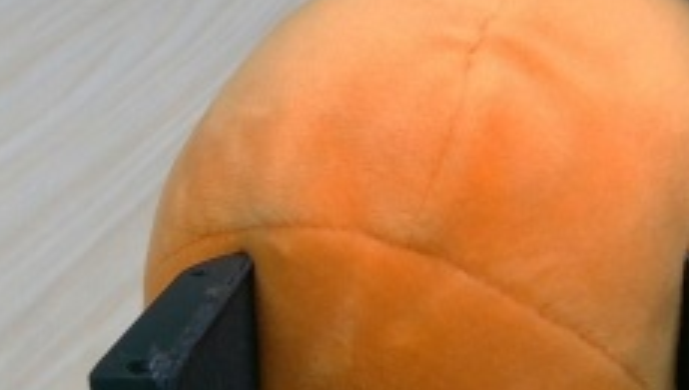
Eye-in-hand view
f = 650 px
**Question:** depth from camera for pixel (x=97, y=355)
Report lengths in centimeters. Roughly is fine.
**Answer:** 19 cm

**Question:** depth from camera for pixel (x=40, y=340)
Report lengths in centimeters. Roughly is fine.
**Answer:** 20 cm

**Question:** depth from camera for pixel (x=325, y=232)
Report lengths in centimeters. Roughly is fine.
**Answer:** 9 cm

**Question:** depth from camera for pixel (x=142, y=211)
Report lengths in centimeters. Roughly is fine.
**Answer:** 23 cm

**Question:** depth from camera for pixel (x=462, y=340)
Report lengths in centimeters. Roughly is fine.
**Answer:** 8 cm

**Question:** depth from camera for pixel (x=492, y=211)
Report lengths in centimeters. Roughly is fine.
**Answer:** 8 cm

